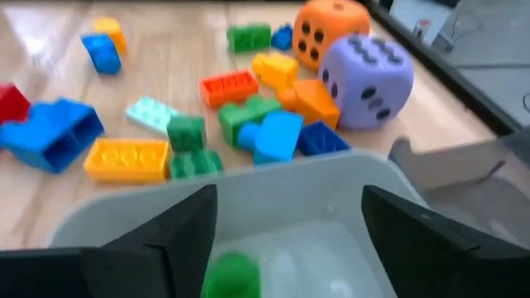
To place a cup beside the orange block at (x=227, y=88) on the side away from the orange die at (x=330, y=19), should it go right or left of the orange block at (x=227, y=88) in the image?
Answer:
Left
In the camera view, does sliding the orange block at (x=227, y=88) toward the orange die at (x=330, y=19) mean moving it left or right?
Answer:
Right
Ranked by vertical place in the image, with rank 1 nearest the top edge, which of the orange block at (x=227, y=88) or the orange die at (x=330, y=19) has the lower-numbered rank?
Answer:
The orange die
